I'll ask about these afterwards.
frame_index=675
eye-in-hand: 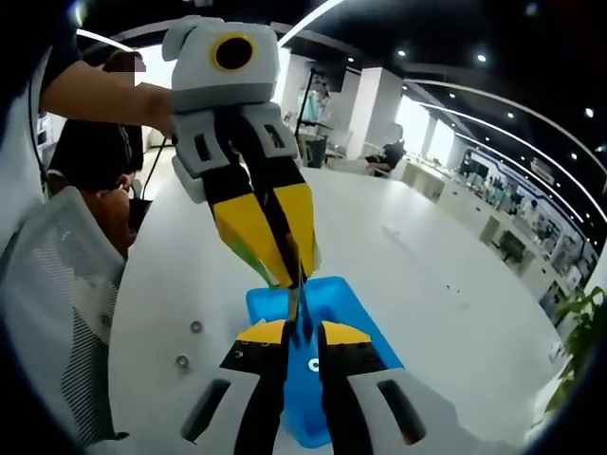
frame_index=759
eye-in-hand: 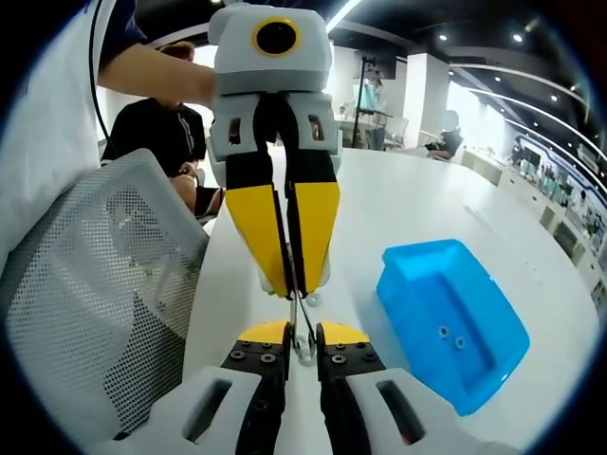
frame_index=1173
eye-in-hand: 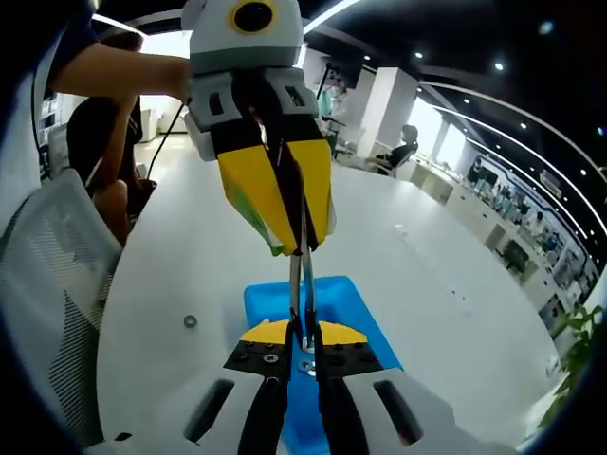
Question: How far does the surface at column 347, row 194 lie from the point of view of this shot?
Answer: 586mm

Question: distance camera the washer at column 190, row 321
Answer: 179mm

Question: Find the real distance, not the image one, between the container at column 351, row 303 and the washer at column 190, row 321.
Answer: 183mm

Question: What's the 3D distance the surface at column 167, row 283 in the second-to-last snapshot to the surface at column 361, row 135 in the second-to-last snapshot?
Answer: 2347mm

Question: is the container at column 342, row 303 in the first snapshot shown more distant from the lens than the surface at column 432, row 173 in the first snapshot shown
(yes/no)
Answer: no

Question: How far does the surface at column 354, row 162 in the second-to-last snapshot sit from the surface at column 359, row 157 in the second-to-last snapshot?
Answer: 63mm

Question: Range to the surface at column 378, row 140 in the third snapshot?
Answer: 3636mm

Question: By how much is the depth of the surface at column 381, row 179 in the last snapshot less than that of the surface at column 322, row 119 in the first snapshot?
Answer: 915mm

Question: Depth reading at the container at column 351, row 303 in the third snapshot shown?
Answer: 214mm

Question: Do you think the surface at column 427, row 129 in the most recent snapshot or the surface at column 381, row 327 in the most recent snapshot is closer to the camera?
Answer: the surface at column 381, row 327 in the most recent snapshot

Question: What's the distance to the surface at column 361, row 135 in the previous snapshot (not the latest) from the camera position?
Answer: 2059mm

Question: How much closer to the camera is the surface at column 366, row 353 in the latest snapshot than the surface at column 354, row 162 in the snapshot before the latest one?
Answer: 508mm

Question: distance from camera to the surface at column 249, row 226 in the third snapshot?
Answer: 344mm

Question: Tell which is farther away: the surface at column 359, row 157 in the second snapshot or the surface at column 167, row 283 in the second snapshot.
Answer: the surface at column 359, row 157 in the second snapshot

